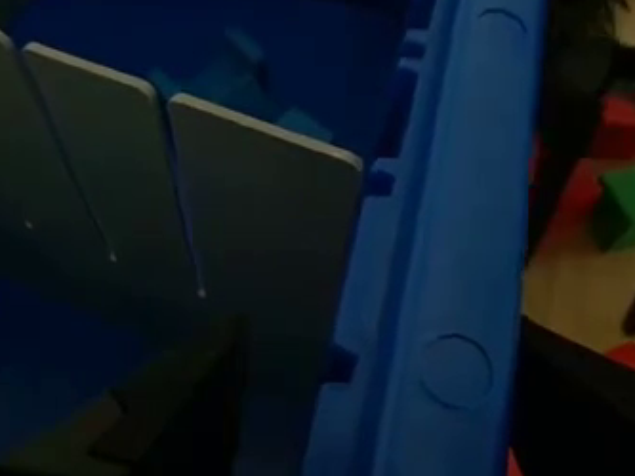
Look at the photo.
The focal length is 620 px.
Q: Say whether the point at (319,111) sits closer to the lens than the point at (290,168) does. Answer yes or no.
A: No.
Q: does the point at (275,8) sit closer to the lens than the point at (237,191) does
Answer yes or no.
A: No.
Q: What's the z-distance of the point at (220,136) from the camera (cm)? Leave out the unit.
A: 13.2
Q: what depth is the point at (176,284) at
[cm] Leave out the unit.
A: 20.6
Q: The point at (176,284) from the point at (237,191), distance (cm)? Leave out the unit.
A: 7.1
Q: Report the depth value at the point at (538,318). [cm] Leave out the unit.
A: 29.0
